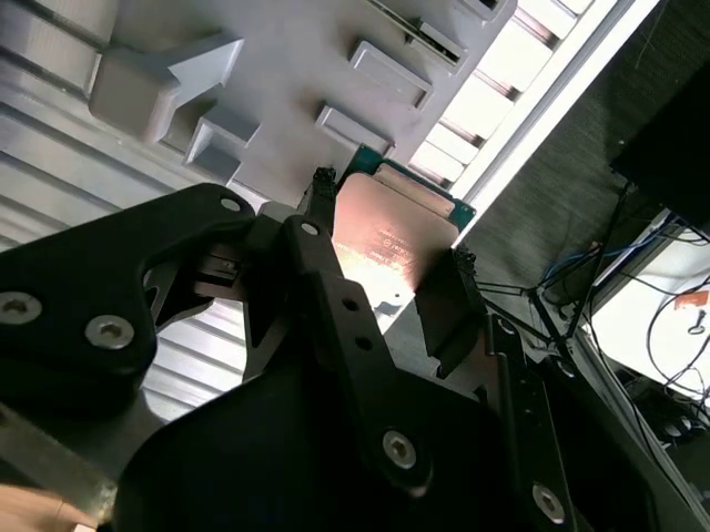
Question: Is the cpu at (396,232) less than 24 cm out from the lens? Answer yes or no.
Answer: Yes

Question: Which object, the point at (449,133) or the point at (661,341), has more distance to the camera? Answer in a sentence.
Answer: From the camera's viewpoint, the farther of the point at (449,133) and the point at (661,341) is the point at (661,341).

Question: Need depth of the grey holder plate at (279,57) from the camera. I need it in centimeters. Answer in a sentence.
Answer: The grey holder plate at (279,57) has a depth from the camera of 29.4 cm.

